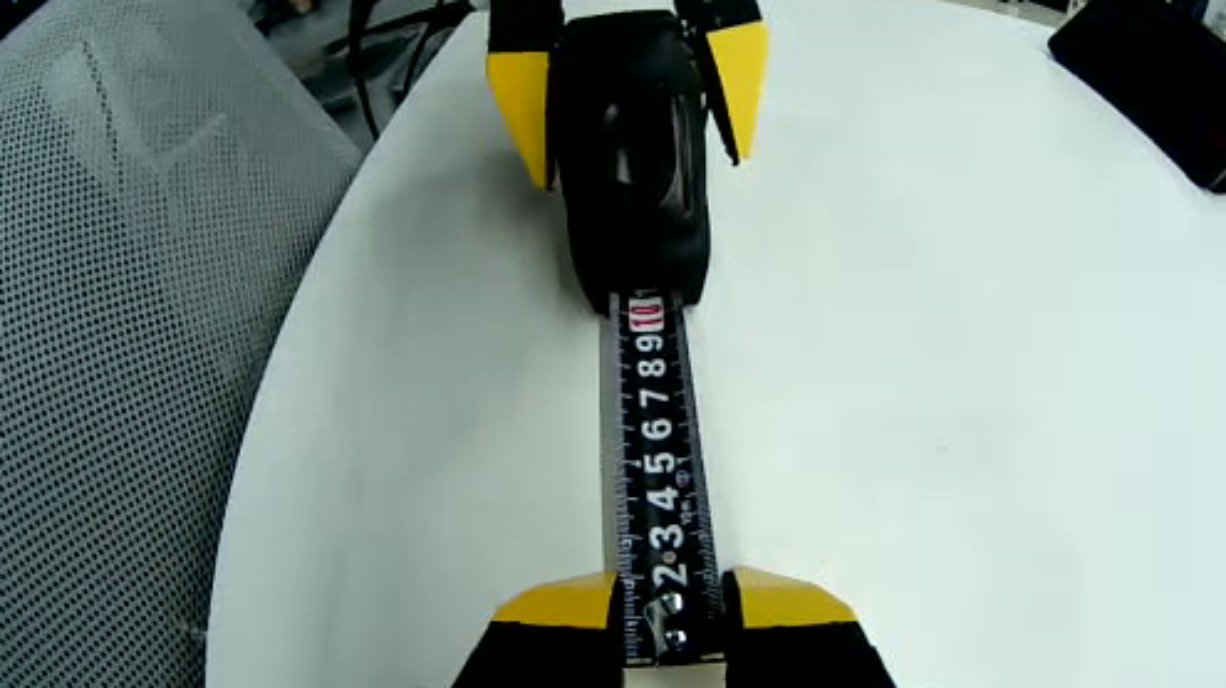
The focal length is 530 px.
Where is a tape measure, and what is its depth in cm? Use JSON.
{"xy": [669, 575], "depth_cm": 11.6}
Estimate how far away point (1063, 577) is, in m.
0.112
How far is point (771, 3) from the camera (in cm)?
39.0
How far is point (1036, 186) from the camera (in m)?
0.226
